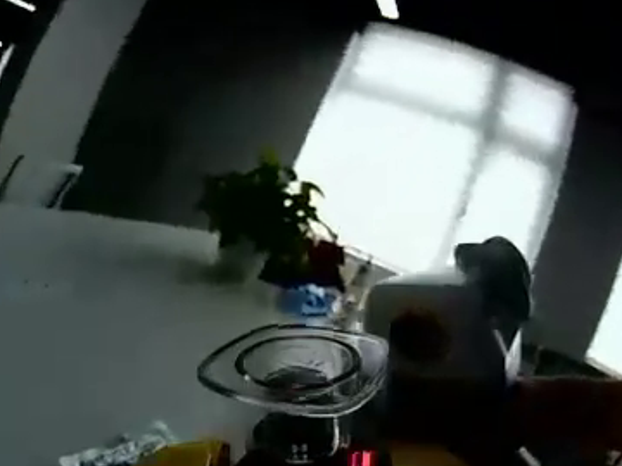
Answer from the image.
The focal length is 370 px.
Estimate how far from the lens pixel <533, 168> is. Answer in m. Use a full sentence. The range from the camera to pixel <533, 168> is 2.064m.
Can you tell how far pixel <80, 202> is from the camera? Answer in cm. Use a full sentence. In camera coordinates, pixel <80, 202> has a depth of 274.4cm.
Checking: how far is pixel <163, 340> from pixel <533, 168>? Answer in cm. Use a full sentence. The 3D distance between pixel <163, 340> and pixel <533, 168> comes to 238.8cm.
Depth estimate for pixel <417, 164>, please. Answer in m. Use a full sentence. In this image, the depth of pixel <417, 164> is roughly 2.273m.
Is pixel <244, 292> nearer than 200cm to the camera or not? yes
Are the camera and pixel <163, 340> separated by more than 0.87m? no
